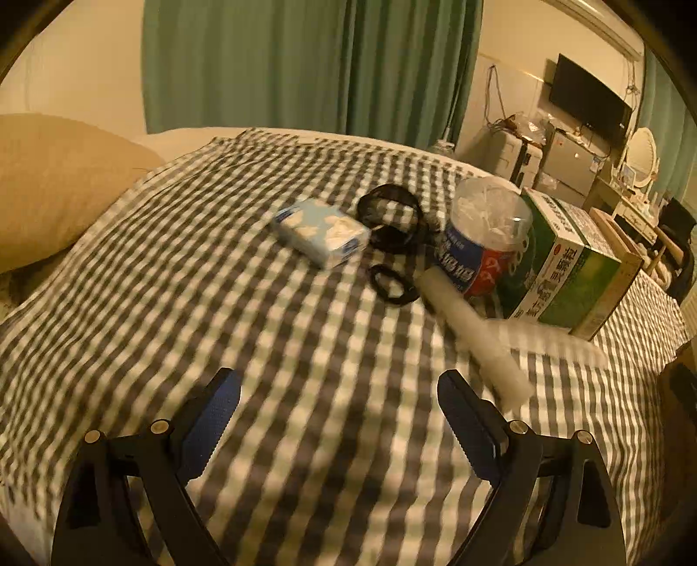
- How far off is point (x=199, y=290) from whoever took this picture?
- Around 7.2 in.
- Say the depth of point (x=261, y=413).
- 5.2 in or so.
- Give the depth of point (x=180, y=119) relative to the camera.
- I'd say 23.8 in.
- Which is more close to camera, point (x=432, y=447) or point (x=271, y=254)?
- It's point (x=432, y=447).
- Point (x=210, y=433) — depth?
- About 3.0 in from the camera.
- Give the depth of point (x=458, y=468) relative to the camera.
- I'd estimate 4.5 in.
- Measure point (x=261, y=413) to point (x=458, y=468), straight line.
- 4.4 in
